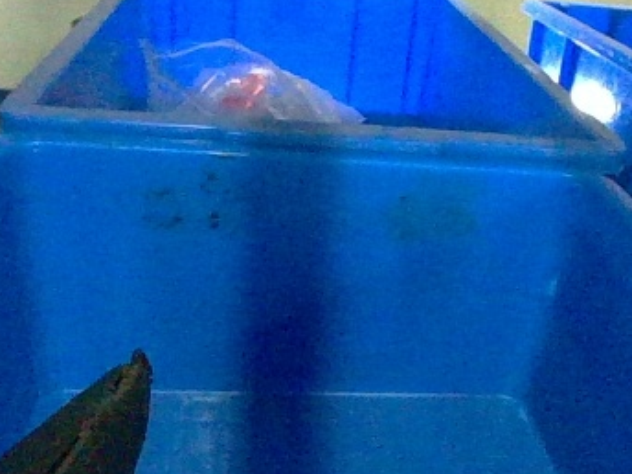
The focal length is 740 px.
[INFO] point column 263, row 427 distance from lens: 42.6 cm.
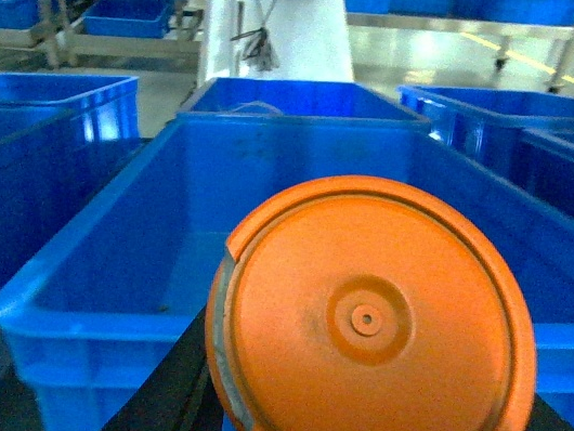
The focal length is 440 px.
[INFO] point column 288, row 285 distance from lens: 6.4 cm.
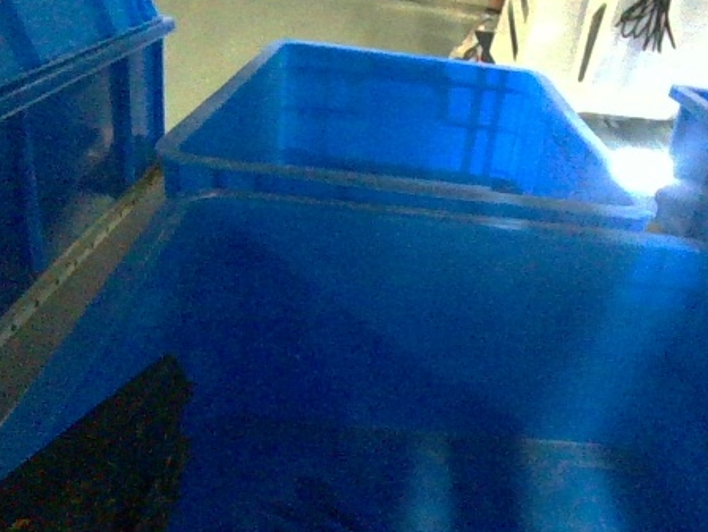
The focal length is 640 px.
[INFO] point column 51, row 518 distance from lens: 9.8 cm.
